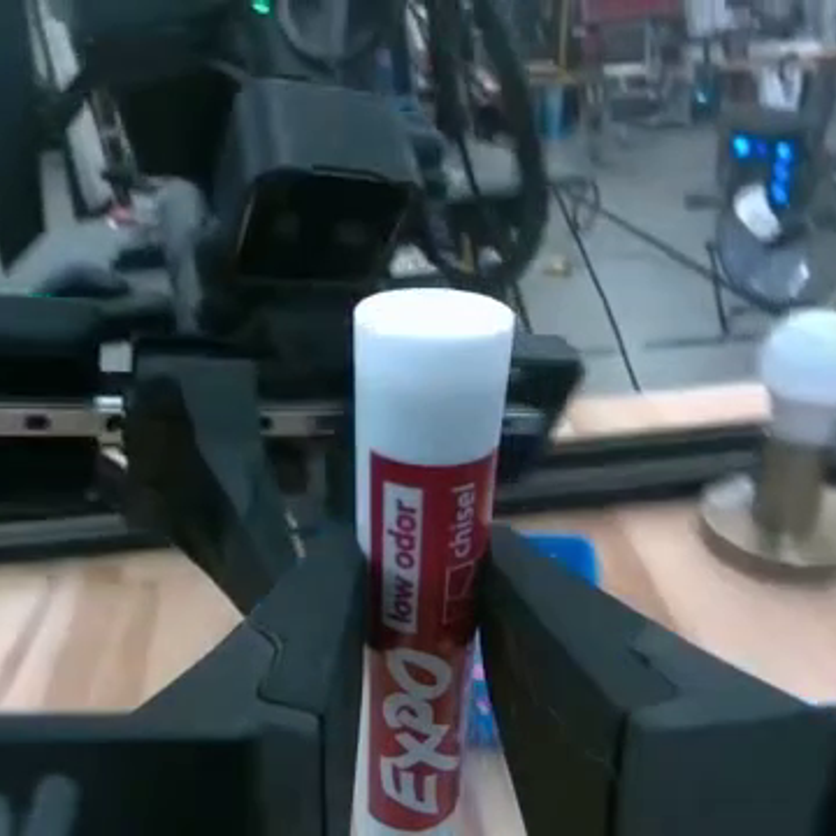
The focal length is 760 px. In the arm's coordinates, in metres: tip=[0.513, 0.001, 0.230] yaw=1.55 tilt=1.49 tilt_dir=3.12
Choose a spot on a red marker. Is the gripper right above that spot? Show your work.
Red marker: at (428, 579)
Where the gripper would land: (419, 549)
Offset right in the image ~ -0.001 m
Offset up in the image ~ -0.015 m
Image right, in the arm's axes = (cos(yaw), sin(yaw)) = (cos(1.55), sin(1.55)) = (0.021, 1.000)
Image up, in the arm's axes = (-sin(yaw), cos(yaw)) = (-1.000, 0.021)
Move = offset right * image right + offset up * image up = -0.001 * (0.021, 1.000) + (-0.015) * (-1.000, 0.021) = (0.015, -0.001) m
Goal = tip + move = (0.513, 0.001) + (0.015, -0.001) = (0.528, 0.000) m
Length of the move = sqrt(0.015**2 + (-0.001)**2) = 0.015 m
Lined up (within 0.02 m)? 0.015 < 0.02, so yes
